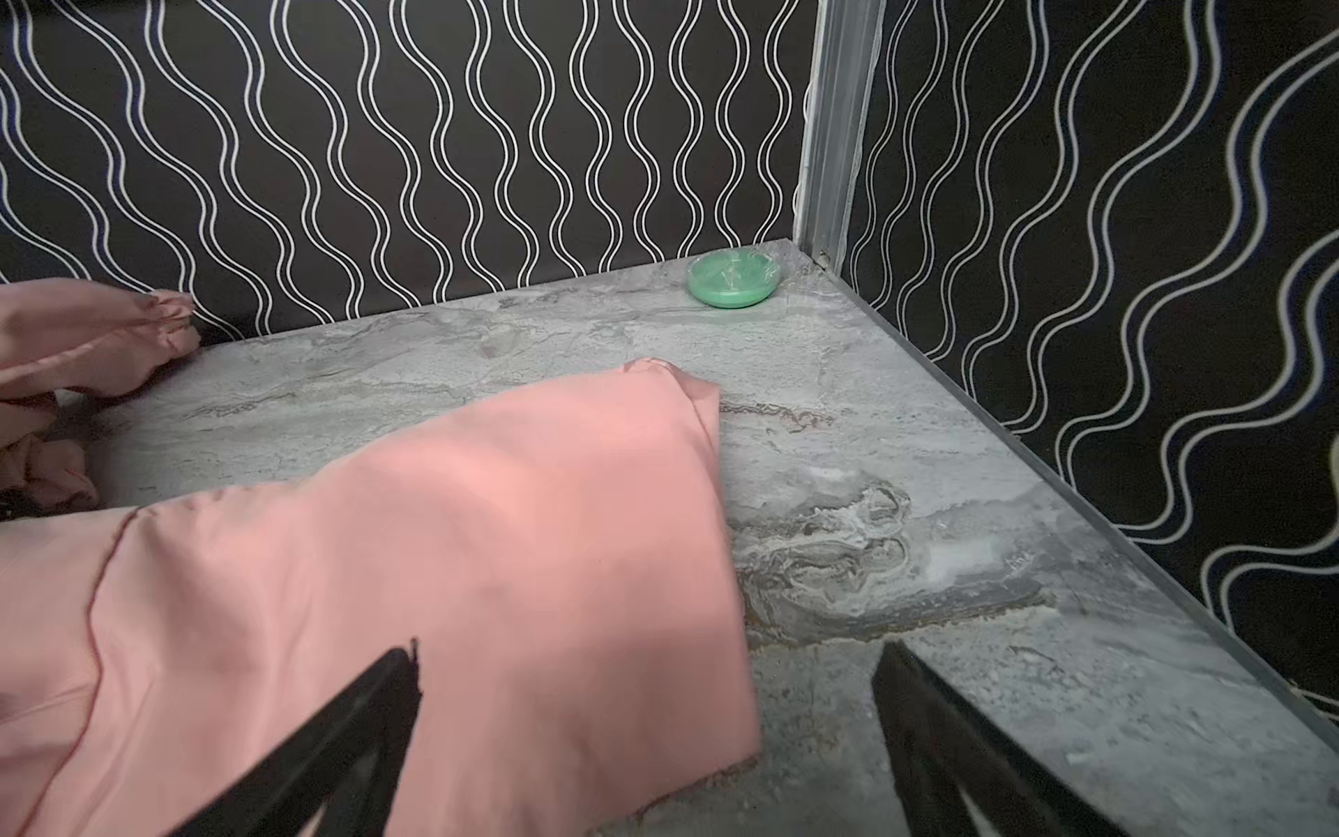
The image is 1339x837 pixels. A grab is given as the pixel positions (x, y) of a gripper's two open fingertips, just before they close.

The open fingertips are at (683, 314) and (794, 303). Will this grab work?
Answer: No

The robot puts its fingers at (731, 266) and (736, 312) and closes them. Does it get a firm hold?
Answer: Yes

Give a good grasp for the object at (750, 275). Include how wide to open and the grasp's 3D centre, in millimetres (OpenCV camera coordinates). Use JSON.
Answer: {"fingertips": [[681, 292], [785, 280]], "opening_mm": 84, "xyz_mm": [70, -92, 379]}

